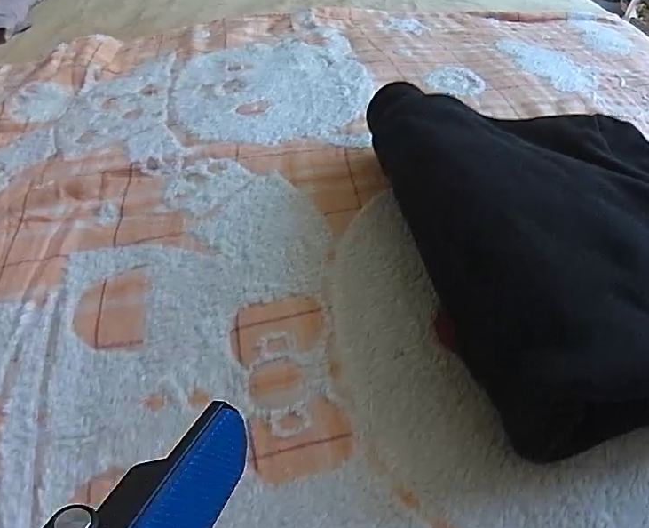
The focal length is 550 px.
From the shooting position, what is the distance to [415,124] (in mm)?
313

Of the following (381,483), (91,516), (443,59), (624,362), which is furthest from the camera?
(443,59)

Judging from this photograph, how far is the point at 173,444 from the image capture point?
228 mm

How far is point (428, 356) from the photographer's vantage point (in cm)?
26.0

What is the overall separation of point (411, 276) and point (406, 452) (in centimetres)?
11.0

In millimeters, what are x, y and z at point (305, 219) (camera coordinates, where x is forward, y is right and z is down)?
(338, -12, -27)

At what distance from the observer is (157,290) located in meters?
0.29

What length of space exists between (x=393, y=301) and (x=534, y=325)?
0.318 feet

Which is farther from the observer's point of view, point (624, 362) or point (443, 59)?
point (443, 59)

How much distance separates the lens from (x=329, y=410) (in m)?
0.24

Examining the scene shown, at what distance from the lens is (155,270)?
0.30 m

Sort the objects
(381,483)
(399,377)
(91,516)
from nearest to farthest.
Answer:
1. (91,516)
2. (381,483)
3. (399,377)

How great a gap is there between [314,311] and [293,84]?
268 mm

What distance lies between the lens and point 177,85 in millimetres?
482

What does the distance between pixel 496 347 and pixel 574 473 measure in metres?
0.07

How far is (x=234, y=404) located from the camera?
24.3 cm

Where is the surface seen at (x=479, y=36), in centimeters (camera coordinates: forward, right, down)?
(59.4, 17.4, -27.2)

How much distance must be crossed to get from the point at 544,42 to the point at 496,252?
500mm

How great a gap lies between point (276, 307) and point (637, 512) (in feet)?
0.66

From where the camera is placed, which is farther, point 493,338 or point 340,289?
point 340,289

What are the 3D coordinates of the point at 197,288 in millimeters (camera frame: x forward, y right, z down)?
(297, -71, 13)

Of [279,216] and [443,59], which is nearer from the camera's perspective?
[279,216]

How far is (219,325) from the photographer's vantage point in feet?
0.91
